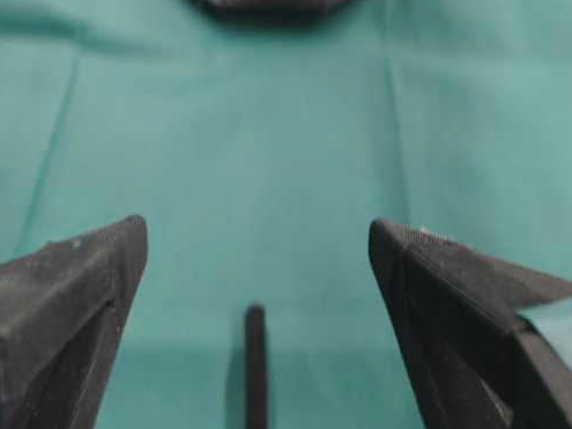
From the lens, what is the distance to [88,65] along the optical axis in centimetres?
54.4

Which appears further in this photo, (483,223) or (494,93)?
(494,93)

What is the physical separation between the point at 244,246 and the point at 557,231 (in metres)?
0.19

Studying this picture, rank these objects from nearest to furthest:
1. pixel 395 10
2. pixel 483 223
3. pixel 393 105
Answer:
1. pixel 483 223
2. pixel 393 105
3. pixel 395 10

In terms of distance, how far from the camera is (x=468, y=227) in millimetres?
463

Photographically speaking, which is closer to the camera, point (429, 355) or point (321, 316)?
point (429, 355)

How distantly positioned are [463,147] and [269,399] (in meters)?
0.23

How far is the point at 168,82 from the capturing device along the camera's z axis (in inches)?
21.19

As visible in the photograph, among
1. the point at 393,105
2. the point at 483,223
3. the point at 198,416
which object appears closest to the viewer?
the point at 198,416

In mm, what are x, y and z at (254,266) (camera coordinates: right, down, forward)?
(-18, 30, 432)

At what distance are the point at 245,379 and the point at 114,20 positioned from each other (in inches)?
12.86

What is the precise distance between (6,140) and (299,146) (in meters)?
0.20

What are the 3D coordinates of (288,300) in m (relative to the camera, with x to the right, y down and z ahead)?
(0.001, 0.048, 0.418)

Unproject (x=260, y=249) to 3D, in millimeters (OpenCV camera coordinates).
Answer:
(-15, 21, 441)

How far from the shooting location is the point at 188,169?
481 mm

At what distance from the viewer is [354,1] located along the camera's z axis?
0.62 meters

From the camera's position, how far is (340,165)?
1.614 ft

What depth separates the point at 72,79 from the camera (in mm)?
532

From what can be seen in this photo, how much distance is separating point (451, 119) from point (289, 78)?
4.79 inches

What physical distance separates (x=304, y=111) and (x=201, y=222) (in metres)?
0.13

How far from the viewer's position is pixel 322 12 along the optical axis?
596mm

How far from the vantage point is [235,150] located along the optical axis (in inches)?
19.50
